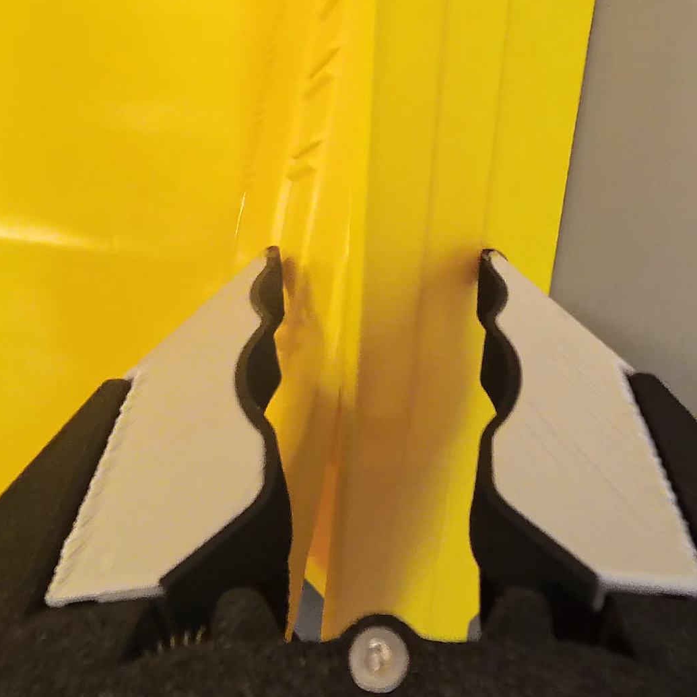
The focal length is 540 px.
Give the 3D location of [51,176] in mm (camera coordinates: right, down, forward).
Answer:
(-99, -59, 187)

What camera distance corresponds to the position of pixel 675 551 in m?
0.07

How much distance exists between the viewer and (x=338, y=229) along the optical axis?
0.13 meters

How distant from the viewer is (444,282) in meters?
0.14

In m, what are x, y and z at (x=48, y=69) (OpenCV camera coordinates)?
(-0.097, -0.093, 0.178)

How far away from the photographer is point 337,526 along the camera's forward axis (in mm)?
137

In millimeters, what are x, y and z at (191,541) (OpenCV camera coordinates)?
(-19, 23, 69)

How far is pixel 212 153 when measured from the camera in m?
0.20

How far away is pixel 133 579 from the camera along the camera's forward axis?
0.07 metres

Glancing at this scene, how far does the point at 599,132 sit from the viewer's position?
0.588 feet

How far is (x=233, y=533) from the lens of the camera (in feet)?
0.23

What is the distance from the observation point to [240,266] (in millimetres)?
204
